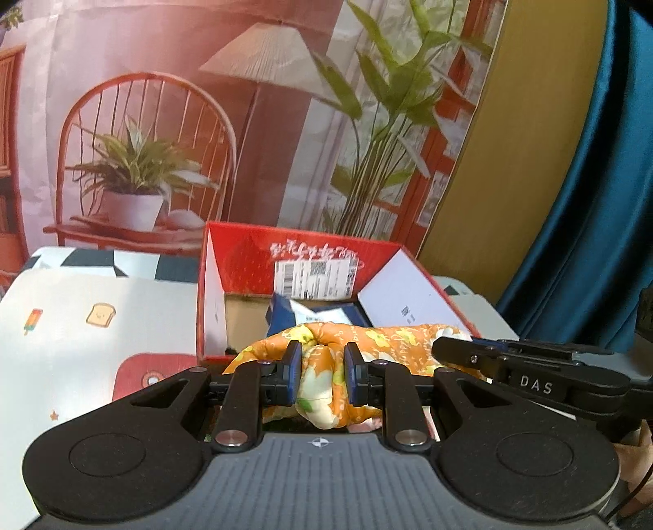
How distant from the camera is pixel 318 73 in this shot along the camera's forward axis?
1.616 ft

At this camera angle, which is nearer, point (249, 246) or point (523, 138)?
point (249, 246)

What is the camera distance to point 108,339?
1.036 ft

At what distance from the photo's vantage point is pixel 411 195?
699mm

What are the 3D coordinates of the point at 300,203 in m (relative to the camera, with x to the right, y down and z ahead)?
(-0.044, -0.157, 0.656)

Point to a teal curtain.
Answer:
(592, 204)

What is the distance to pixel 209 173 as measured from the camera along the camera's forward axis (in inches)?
22.06

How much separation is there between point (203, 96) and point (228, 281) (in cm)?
35.3

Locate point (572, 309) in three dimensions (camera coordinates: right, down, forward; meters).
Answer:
(0.524, 0.070, 0.469)

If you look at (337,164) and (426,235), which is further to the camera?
(426,235)

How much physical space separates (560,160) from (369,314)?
644 millimetres

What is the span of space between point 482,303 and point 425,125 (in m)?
0.439

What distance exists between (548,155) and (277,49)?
674 mm

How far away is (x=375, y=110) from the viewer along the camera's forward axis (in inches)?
22.12

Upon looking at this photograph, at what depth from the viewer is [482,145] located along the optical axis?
62.9cm

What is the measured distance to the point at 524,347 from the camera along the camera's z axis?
0.676ft

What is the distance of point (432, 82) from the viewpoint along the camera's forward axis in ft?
1.766

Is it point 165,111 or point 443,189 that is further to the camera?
point 443,189
